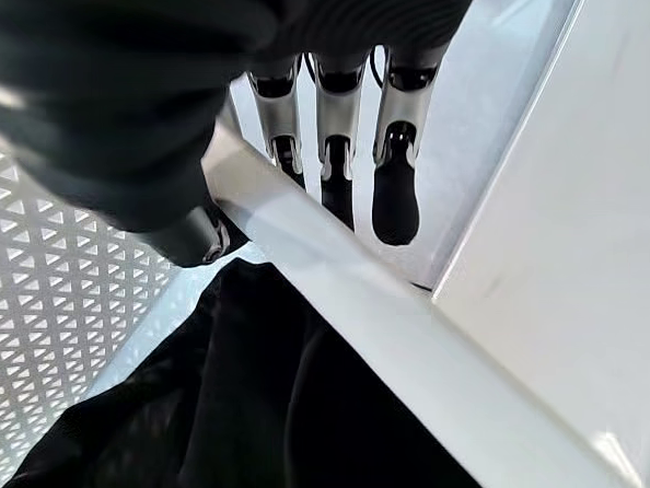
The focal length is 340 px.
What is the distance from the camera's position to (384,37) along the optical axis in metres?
0.079

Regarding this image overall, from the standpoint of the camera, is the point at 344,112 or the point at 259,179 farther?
the point at 344,112

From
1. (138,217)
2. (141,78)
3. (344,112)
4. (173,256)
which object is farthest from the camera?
(344,112)

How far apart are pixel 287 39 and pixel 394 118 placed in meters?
0.064

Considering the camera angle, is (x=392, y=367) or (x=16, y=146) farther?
(x=392, y=367)

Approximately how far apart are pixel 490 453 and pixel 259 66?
0.135 meters

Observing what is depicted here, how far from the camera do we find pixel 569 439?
80 millimetres

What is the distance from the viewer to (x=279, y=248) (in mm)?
103

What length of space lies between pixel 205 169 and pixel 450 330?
3.34 inches

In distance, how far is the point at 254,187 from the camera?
4.11 inches

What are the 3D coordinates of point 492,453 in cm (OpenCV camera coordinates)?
(3.7, 4.6, 7.6)

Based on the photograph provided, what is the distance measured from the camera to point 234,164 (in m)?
0.108

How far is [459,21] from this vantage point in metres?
0.085

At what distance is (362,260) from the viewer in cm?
9.8

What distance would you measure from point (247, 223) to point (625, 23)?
0.356 meters

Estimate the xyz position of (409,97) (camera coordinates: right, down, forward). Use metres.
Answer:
(0.028, -0.048, 0.118)

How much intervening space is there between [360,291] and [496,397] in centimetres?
4.0

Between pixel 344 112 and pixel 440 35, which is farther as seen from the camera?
pixel 344 112

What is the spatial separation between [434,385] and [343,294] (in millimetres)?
31

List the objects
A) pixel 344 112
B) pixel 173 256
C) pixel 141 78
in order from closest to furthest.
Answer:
pixel 141 78 < pixel 173 256 < pixel 344 112

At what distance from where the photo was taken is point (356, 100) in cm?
14.5

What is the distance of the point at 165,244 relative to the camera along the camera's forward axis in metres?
0.087

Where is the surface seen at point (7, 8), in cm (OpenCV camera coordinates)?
(-3.4, -2.5, 3.5)
